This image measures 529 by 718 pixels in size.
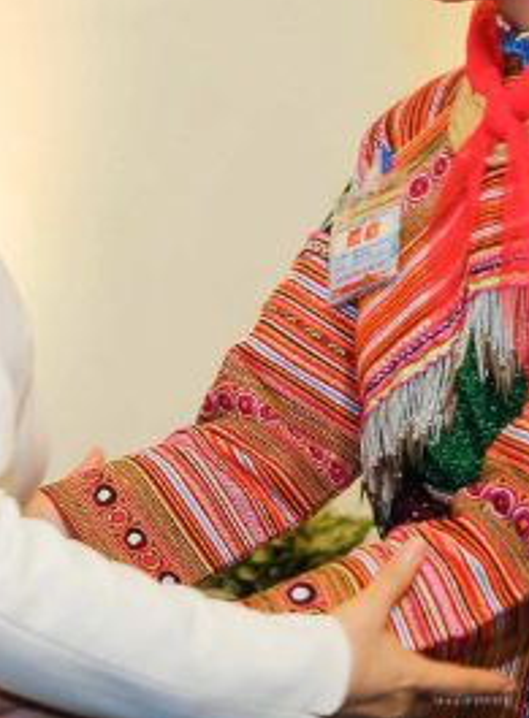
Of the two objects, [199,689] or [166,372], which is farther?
[166,372]

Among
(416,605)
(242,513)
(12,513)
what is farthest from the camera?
(242,513)

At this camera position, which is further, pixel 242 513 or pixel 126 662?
pixel 242 513

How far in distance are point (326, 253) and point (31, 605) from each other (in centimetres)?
75

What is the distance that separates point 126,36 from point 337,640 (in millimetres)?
3057

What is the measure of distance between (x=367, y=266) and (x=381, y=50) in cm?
261

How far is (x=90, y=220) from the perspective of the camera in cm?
437

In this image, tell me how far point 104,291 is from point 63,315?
4.2 inches

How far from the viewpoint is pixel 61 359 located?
173 inches

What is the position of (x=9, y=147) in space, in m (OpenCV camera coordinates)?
(-0.56, -0.47, 4.32)

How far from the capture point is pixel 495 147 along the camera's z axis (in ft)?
5.76

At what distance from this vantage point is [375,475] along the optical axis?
179cm

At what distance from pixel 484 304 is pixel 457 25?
111 inches

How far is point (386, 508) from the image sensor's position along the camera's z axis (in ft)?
5.94

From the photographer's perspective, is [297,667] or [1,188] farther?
[1,188]

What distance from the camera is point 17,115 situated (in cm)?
432

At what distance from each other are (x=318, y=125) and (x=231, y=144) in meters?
0.20

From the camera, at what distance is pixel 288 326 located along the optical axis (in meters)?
1.94

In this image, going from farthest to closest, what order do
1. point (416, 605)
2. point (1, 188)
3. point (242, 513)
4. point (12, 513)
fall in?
point (1, 188) → point (242, 513) → point (416, 605) → point (12, 513)

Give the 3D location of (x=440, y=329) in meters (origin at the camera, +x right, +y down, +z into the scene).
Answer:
(0.15, -0.03, 1.73)

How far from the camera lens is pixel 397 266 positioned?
5.98 feet

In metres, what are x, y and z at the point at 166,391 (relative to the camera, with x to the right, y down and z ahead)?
(-0.22, 0.07, 4.41)

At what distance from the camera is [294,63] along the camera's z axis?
171 inches
